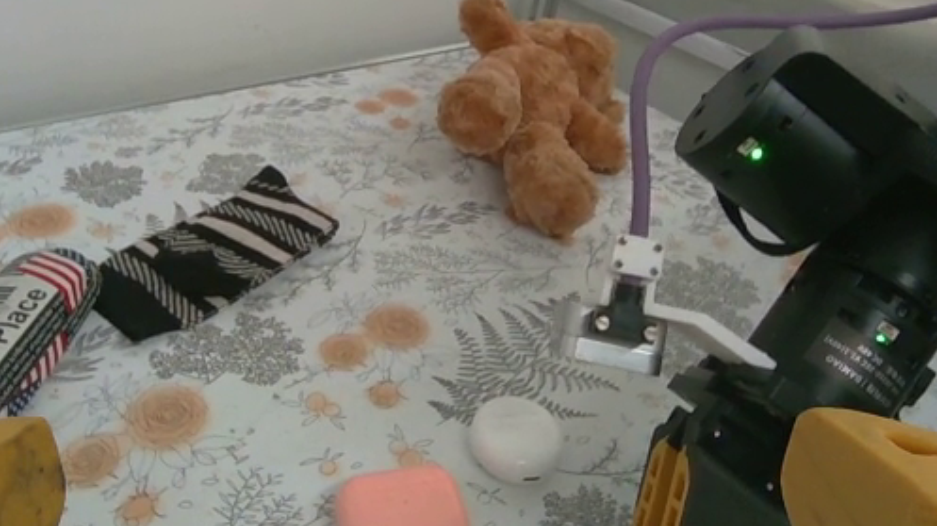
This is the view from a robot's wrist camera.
Prompt: Dragging a cursor across the photo from the left edge to the right edge, which would it pass first, the teddy or the sock at (x=164, y=283)?
Response: the sock

Prompt: Suppose the sock at (x=164, y=283) stays put and the teddy is blown toward it. Would the teddy drift to the right in the photo?
Response: no

